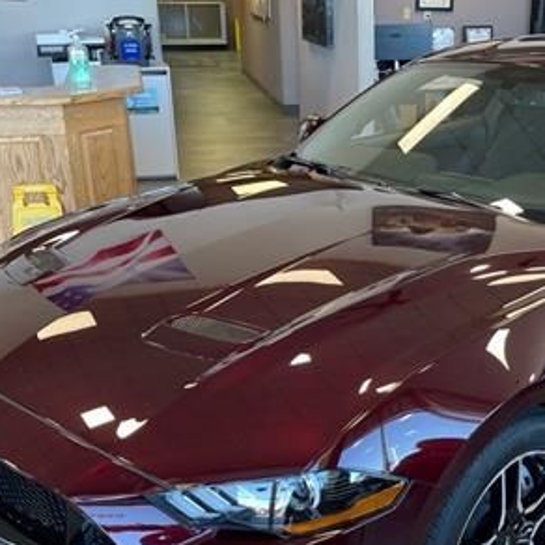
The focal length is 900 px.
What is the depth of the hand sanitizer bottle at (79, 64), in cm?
455.9
